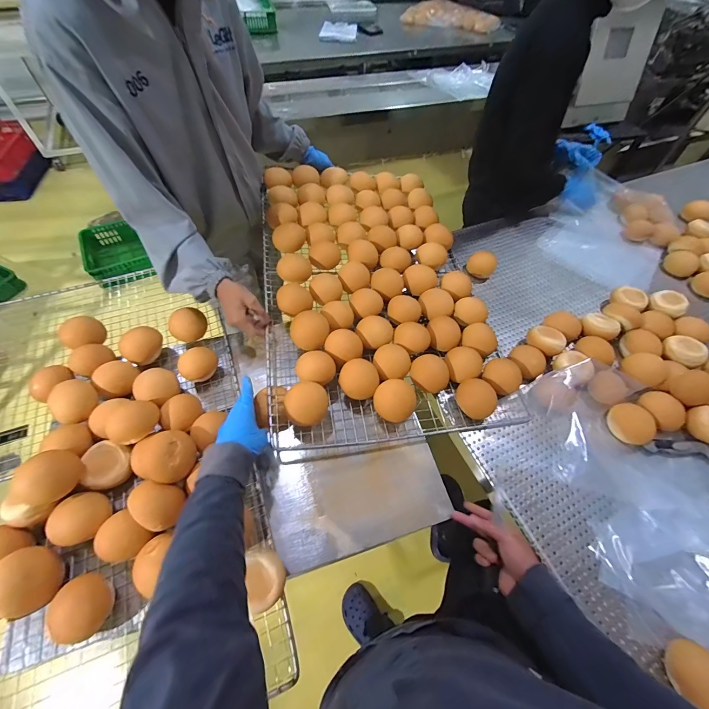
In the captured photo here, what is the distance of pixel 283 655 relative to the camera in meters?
0.465

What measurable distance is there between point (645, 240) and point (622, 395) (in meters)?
0.652

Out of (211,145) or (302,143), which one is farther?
(302,143)

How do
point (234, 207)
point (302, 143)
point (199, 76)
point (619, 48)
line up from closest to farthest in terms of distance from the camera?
point (199, 76)
point (234, 207)
point (302, 143)
point (619, 48)

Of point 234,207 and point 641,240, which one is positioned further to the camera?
point 641,240

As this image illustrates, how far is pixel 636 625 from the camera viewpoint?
48.1 centimetres

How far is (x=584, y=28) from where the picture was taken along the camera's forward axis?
77.1 centimetres

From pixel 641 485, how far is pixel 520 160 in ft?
3.094

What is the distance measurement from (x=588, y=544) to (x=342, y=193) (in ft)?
3.242

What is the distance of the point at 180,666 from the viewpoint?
248mm

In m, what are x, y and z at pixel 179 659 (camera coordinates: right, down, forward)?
(-0.138, 0.239, 0.253)

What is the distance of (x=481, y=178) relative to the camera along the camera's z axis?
1.059 m

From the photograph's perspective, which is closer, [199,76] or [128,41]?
[128,41]

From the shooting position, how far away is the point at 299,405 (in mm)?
577

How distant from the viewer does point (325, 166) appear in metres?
0.987

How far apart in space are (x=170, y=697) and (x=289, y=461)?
378mm

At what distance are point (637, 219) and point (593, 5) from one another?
598 mm

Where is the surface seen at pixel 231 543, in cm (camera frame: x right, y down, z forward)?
(-14.0, 21.5, 36.7)

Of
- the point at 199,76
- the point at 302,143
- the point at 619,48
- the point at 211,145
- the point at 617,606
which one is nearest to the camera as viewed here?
the point at 617,606

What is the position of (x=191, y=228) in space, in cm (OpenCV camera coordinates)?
(-34.3, -26.4, 67.6)

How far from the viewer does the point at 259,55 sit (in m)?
1.838

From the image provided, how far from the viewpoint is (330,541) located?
549 mm

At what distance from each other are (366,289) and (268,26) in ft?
7.030
